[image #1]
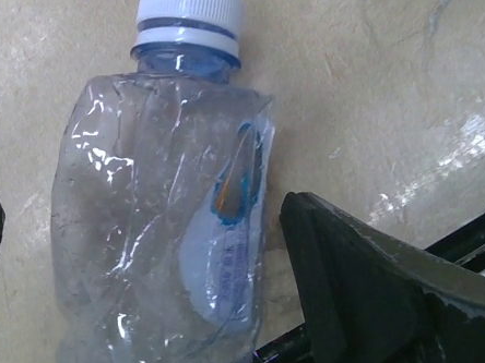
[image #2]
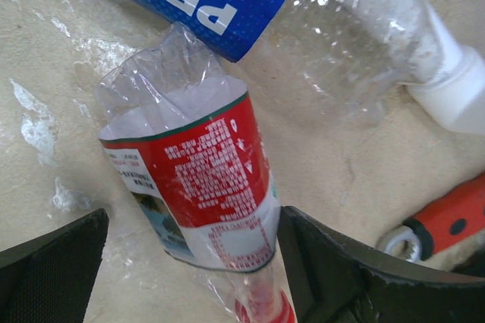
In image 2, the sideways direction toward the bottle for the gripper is right.
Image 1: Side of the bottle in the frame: left.
